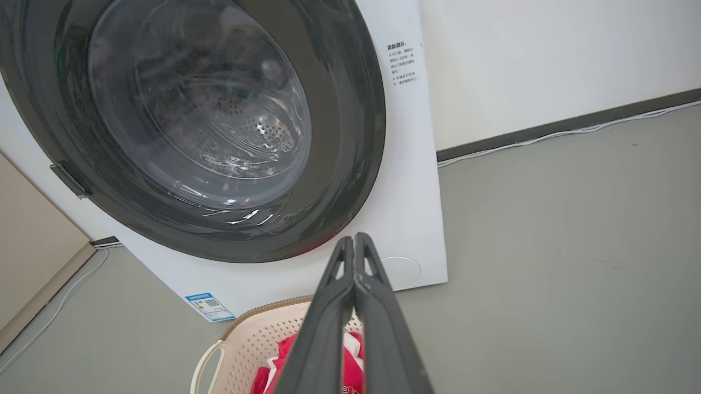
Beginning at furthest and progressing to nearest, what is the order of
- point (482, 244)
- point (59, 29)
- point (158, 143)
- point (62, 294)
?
point (62, 294), point (482, 244), point (158, 143), point (59, 29)

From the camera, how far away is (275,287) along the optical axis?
59.0 cm

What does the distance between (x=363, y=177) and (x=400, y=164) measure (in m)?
0.067

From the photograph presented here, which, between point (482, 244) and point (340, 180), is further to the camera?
point (482, 244)

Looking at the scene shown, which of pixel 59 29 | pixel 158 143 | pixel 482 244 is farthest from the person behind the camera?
pixel 482 244

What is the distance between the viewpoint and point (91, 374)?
689 millimetres

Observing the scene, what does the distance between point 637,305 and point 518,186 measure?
34.5 cm

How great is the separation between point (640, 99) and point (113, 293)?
180.7 cm

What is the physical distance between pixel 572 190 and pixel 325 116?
64.2 centimetres

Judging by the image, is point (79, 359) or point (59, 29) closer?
point (59, 29)

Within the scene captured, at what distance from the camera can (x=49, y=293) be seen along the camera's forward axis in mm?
988

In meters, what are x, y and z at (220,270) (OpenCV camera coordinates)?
(-0.267, 0.153, 0.556)

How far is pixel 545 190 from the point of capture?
0.649m

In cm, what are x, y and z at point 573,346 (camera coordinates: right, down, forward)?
(34.9, 23.3, 40.3)

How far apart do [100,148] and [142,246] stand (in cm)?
21.5

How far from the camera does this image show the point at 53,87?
322mm

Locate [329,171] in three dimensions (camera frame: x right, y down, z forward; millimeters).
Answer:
(-26, -35, 357)

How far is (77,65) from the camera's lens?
1.035 ft

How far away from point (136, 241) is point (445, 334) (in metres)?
0.606

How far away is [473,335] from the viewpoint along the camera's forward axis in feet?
1.520

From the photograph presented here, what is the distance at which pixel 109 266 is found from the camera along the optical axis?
1.068m

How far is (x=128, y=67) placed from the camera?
1.124 feet
